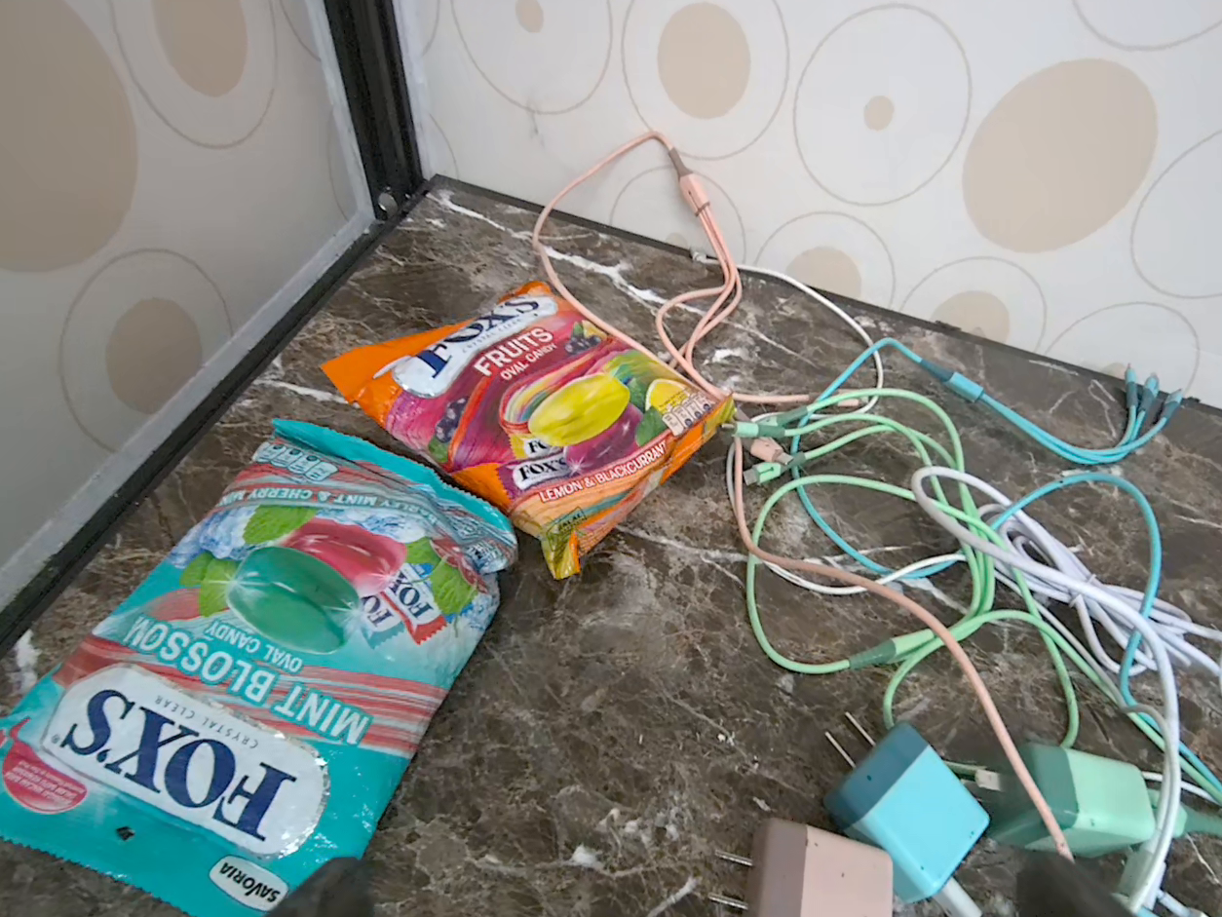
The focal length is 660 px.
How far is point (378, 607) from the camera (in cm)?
24.4
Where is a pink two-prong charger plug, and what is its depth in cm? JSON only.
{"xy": [820, 902], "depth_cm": 21.4}
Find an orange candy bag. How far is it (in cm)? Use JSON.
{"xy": [547, 415], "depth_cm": 30.9}
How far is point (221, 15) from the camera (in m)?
0.34
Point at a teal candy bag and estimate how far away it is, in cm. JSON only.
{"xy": [222, 688], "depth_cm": 22.4}
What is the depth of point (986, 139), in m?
0.40
